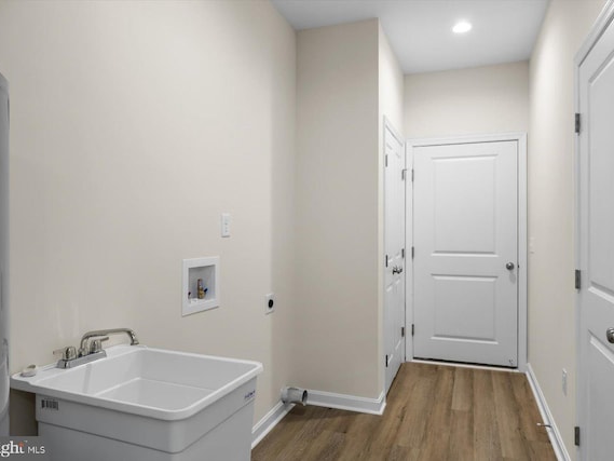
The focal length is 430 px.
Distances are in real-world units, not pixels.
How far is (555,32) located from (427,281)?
7.51 feet

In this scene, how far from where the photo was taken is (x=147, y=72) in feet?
5.84

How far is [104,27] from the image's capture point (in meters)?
1.58

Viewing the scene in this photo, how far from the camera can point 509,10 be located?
2878 millimetres

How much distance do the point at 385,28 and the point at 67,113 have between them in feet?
8.05

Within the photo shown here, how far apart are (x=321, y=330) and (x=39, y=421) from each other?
2053mm

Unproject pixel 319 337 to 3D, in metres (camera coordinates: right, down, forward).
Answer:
(0.10, 0.77, 3.12)

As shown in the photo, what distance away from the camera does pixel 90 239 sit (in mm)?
1529

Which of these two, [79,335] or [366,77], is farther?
[366,77]

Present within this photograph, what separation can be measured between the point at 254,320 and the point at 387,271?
3.96ft

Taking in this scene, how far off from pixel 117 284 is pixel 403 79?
3.37 m

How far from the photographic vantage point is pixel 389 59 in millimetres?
3370

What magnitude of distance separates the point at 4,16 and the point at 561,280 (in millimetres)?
2672

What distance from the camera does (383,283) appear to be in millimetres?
3126

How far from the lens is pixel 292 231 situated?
3140 mm

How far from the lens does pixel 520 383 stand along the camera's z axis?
3477 millimetres

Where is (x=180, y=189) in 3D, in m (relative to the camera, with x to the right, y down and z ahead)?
(-0.57, -0.19, 1.97)

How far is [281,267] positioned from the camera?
2.93 metres

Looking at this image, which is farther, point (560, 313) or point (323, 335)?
point (323, 335)

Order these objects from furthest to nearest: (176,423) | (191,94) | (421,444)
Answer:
(421,444) → (191,94) → (176,423)

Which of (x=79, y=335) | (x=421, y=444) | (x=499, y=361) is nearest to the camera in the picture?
(x=79, y=335)

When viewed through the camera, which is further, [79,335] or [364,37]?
[364,37]

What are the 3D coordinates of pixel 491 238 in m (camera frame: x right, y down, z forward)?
(1.68, 0.07, 3.86)
